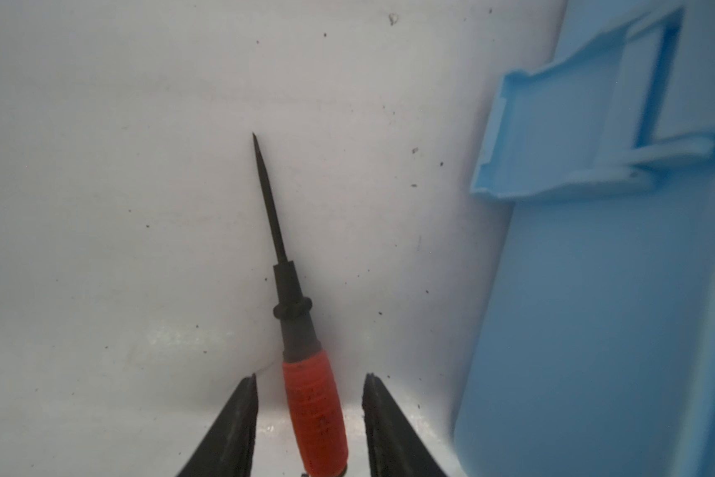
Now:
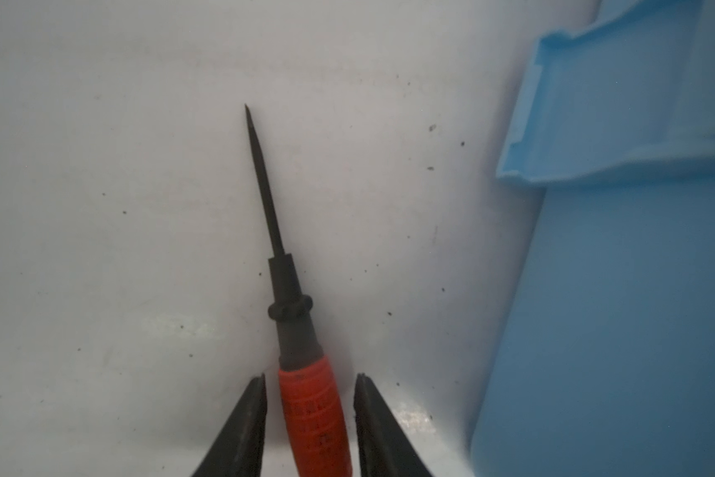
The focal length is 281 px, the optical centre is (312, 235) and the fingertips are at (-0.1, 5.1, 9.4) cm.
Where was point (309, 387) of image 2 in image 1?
[309, 376]
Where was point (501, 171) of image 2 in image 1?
[473, 188]
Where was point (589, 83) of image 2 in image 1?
[543, 115]
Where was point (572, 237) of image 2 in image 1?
[533, 244]
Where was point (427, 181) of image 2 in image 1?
[411, 196]
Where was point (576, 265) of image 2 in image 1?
[535, 268]
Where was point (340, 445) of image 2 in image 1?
[336, 428]
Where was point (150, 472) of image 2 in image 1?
[166, 446]
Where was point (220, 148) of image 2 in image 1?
[230, 169]
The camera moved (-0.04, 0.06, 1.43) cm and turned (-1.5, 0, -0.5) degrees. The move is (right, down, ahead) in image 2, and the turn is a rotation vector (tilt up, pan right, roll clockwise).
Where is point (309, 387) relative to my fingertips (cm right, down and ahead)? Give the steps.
In image 1: (309, 376)
Lens distortion: small
Without the rotation = (309, 376) rotated by (1.5, 0, 0.5) degrees = (308, 367)
Shift in y = 367 - 387 = -20 px
Pixels from centre = 367 - 235 = 132 px
Depth = (focal length × move down - pixels from centre × move ahead) / shift = (281 × 0.06 - 132 × 1.43) / (-20) = (16.86 - 188.76) / (-20) = -171.9 / (-20) = 8.6 cm
Right of the camera ≈ -0.1 cm
Down from the camera ≈ 4.4 cm
From the fingertips = (right, down, depth) - fingertips = (-0.1, 4.4, 8.6) - (-0.1, 5.1, 9.4) = (0.0, -0.7, -0.8) cm
Would the fingertips close on that exact spot? yes
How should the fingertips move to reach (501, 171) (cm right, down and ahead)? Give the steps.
In image 1: (473, 188)
Lens distortion: small
Without the rotation = (473, 188) rotated by (1.5, 0, 0.5) degrees = (474, 182)
Shift in x = 474 - 501 = -27 px
Pixels from centre = 474 - 312 = 162 px
Depth = (focal length × move right - pixels from centre × move ahead) / shift = (281 × (-0.04) - 162 × 1.43) / (-27) = (-11.24 - 231.66) / (-27) = -242.9 / (-27) = 9.0 cm
Right of the camera ≈ 6.1 cm
Down from the camera ≈ -1.9 cm
From the fingertips = (right, down, depth) - fingertips = (6.1, -1.9, 9.0) - (-0.1, 5.1, 9.4) = (6.2, -7.0, -0.4) cm
Would the fingertips close on that exact spot? no
